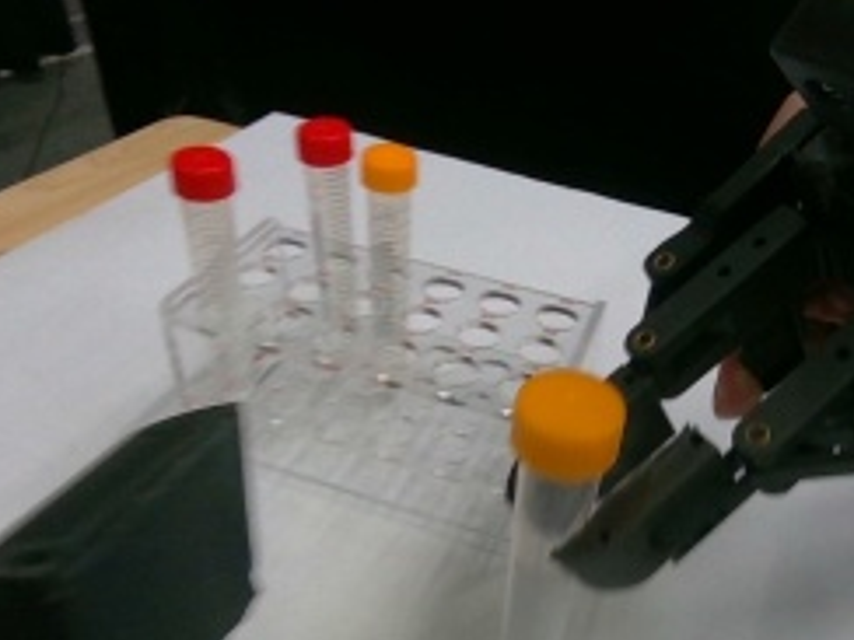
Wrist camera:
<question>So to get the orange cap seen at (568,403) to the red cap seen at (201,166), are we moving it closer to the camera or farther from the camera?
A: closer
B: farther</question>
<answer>B</answer>
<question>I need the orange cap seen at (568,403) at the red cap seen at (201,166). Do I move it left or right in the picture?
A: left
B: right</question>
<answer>A</answer>
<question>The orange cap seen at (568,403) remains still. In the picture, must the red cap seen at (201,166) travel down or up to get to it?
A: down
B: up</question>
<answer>A</answer>
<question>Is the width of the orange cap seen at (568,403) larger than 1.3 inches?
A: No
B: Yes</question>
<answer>A</answer>
